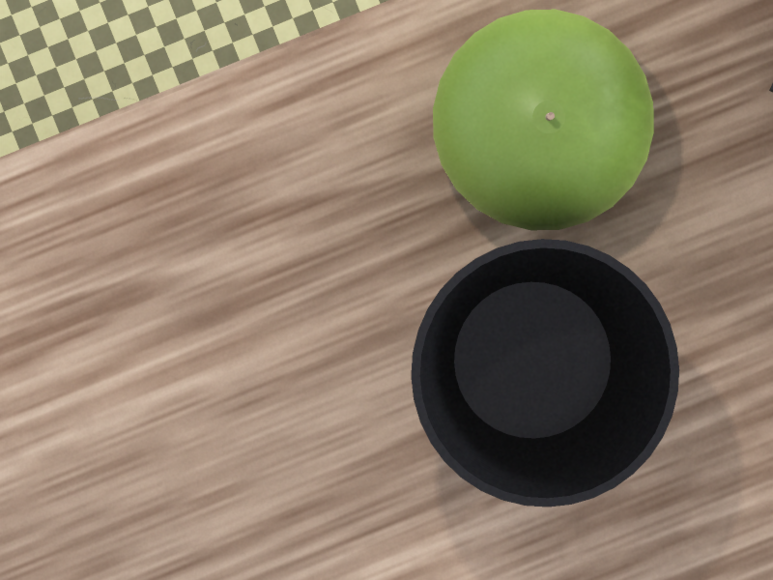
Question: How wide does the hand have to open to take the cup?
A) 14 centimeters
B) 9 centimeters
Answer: B)

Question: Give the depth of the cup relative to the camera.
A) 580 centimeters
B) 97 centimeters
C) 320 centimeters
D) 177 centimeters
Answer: B)

